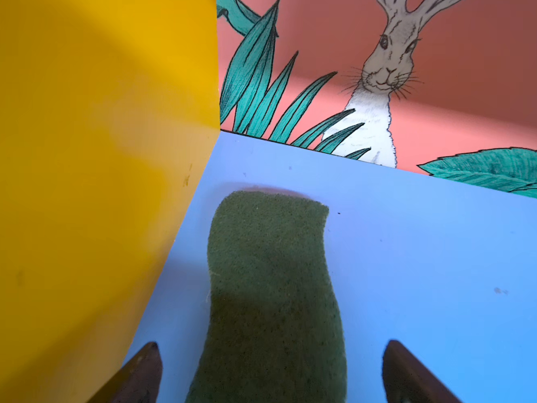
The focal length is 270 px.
Distance from the fingertips to the wavy dark-green sponge: 4.6 cm.
